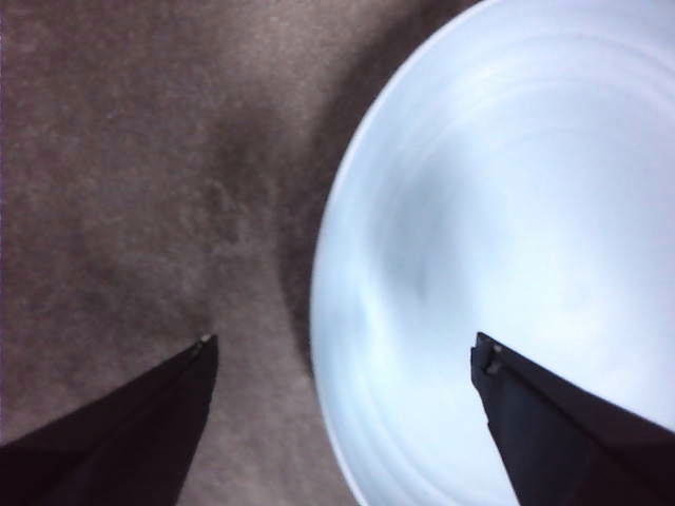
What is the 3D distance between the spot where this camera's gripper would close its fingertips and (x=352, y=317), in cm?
1.8

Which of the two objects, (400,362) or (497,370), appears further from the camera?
(400,362)

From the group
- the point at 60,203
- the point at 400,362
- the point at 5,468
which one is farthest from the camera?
the point at 400,362

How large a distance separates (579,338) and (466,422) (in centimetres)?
5.1

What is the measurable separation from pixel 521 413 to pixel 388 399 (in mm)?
57

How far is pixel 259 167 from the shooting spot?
143 millimetres

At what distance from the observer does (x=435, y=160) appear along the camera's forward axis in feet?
0.504

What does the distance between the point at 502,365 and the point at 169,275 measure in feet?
0.306

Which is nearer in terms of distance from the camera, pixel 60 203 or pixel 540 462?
pixel 540 462

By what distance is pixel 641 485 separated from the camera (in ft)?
0.228

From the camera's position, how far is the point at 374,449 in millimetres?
154

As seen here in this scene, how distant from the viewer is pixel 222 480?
0.474 ft

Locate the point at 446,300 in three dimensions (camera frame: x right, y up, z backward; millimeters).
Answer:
(33, -16, -158)

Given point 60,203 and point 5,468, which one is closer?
point 5,468

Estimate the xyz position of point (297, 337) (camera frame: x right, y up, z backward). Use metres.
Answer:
(-0.015, -0.026, -0.148)

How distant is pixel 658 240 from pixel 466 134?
86 millimetres

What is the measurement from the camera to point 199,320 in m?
0.141

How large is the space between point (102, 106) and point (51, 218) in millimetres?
34

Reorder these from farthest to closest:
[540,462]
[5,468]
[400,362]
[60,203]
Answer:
[400,362], [60,203], [540,462], [5,468]

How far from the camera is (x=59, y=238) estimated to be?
13.1cm

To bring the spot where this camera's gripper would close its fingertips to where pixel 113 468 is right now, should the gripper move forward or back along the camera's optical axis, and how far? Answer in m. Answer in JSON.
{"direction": "back", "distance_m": 0.050}

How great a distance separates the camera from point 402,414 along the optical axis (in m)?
0.156

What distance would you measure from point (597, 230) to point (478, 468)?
9.3 centimetres

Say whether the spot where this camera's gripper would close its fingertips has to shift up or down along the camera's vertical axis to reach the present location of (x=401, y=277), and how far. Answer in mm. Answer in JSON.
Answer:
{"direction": "up", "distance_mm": 19}

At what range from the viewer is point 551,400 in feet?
0.306

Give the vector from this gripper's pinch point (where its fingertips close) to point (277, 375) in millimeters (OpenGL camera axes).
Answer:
(-21, -11, -14)

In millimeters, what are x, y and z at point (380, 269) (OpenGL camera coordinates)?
(11, -5, -151)
